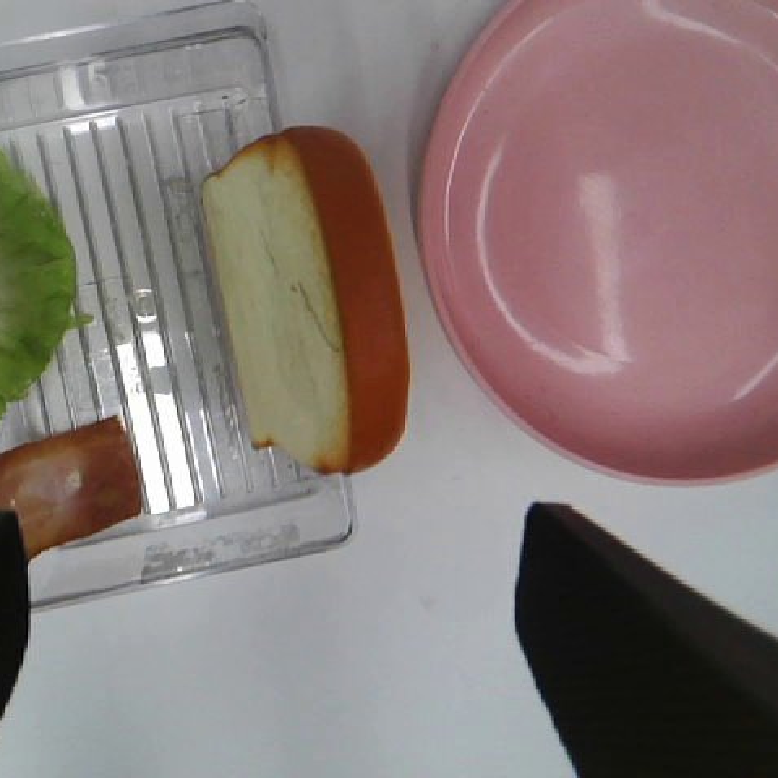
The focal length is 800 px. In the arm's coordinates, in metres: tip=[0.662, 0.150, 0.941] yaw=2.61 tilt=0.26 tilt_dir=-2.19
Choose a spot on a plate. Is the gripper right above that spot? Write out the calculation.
Plate: pixel (607, 203)
Where the gripper would land: (250, 389)
Error right in the image ≈ 0.146 m
Error up in the image ≈ 0.075 m
Image right, in the arm's axes = (cos(yaw), sin(yaw)) = (cos(2.61), sin(2.61)) = (-0.862, 0.507)
Image up, in the arm's axes = (-sin(yaw), cos(yaw)) = (-0.507, -0.862)
Move = error right · image right + error up · image up = 0.146 · (-0.862, 0.507) + 0.075 · (-0.507, -0.862) = (-0.164, 0.009) m
Target = tip + move = (0.662, 0.150) + (-0.164, 0.009) = (0.498, 0.159) m
Length of the move = √((-0.164)² + 0.009²) = 0.164 m
Lined up (within 0.02 m)? 0.164 ≥ 0.02, so no
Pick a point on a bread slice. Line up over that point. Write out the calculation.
Bread slice: pixel (300, 243)
Where the gripper would land: (250, 389)
Error right in the image ≈ 0.011 m
Error up in the image ≈ 0.052 m
Image right, in the arm's axes = (cos(yaw), sin(yaw)) = (cos(2.61), sin(2.61)) = (-0.862, 0.507)
Image up, in the arm's axes = (-sin(yaw), cos(yaw)) = (-0.507, -0.862)
Move = error right · image right + error up · image up = 0.011 · (-0.862, 0.507) + 0.052 · (-0.507, -0.862) = (-0.036, -0.039) m
Target = tip + move = (0.662, 0.150) + (-0.036, -0.039) = (0.626, 0.111) m
Length of the move = √((-0.036)² + (-0.039)²) = 0.053 m
Lined up before moving (within 0.02 m)? 0.053 ≥ 0.02, so no
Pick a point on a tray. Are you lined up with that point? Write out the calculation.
Tray: pixel (117, 114)
Where the gripper would land: (250, 389)
Error right in the image ≈ -0.056 m
Error up in the image ≈ 0.107 m
Image right, in the arm's axes = (cos(yaw), sin(yaw)) = (cos(2.61), sin(2.61)) = (-0.862, 0.507)
Image up, in the arm's axes = (-sin(yaw), cos(yaw)) = (-0.507, -0.862)
Move = error right · image right + error up · image up = -0.056 · (-0.862, 0.507) + 0.107 · (-0.507, -0.862) = (-0.006, -0.121) m
Target = tip + move = (0.662, 0.150) + (-0.006, -0.121) = (0.656, 0.029) m
Length of the move = √((-0.006)² + (-0.121)²) = 0.121 m
Lined up (within 0.02 m)? 0.121 ≥ 0.02, so no
